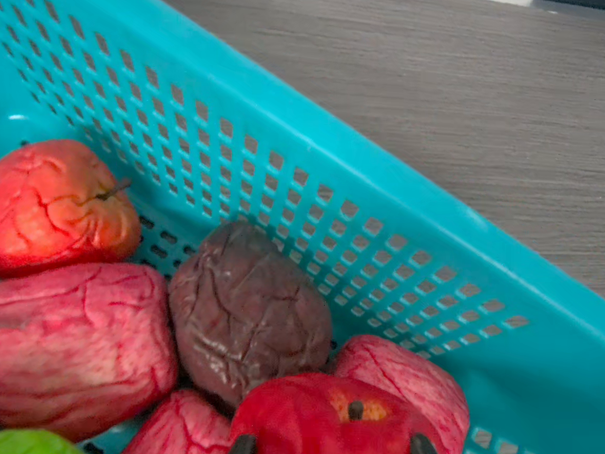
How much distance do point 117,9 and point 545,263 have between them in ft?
0.522

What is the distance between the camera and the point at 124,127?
6.87 inches

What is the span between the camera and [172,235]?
20.9 centimetres

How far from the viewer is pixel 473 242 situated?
0.110m

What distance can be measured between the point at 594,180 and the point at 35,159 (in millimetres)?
339

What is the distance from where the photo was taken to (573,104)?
0.266 metres

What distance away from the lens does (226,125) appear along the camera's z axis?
0.452 feet

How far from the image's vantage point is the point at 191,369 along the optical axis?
140 mm

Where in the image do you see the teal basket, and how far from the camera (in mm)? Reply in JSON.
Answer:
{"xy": [395, 176], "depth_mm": 114}

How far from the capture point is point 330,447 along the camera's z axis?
0.069m

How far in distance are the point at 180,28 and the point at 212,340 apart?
3.97 inches

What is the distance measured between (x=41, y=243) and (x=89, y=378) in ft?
0.179

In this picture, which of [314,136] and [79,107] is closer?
[314,136]

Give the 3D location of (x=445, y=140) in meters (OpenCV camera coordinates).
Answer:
(0.103, -0.057, 0.248)

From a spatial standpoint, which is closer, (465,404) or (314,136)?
(314,136)

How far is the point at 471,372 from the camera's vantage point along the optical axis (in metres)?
0.156

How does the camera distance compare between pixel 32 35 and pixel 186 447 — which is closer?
pixel 186 447

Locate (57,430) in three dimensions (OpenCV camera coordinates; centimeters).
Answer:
(-8.4, 6.6, 12.8)
